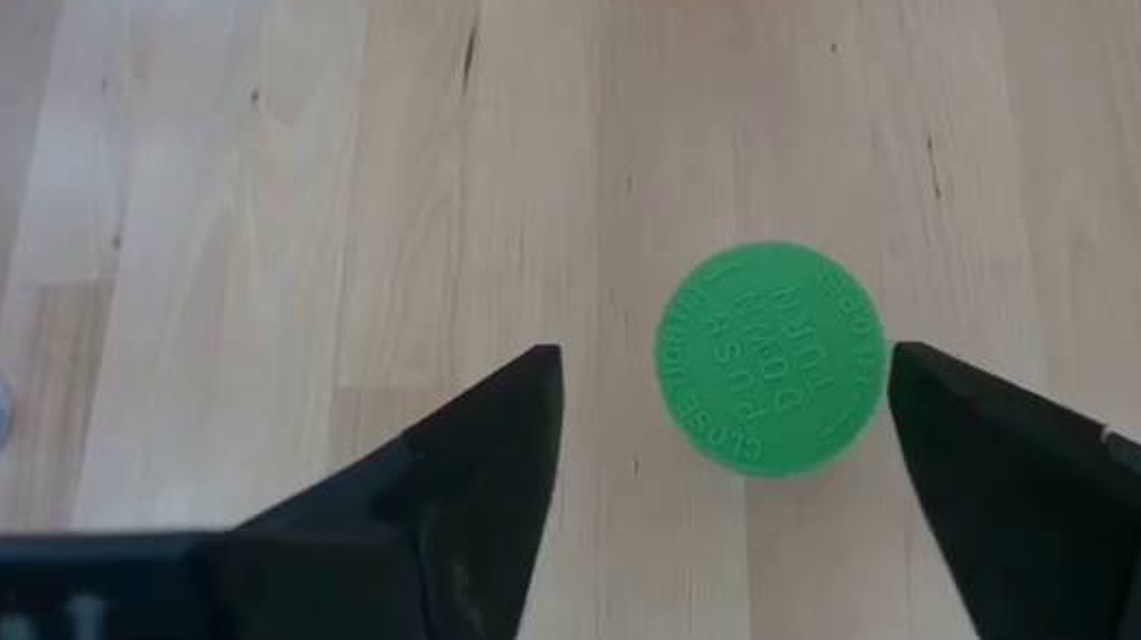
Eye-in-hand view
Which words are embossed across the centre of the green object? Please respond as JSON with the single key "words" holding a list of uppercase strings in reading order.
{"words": ["PUSH", "DOWN", "TURN"]}
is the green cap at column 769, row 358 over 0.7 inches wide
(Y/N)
Y
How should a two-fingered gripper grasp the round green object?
By opposite sides of its rim
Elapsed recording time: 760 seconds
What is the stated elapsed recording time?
760 seconds
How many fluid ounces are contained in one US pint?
16 US fluid ounces
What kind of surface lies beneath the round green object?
A light wooden surface
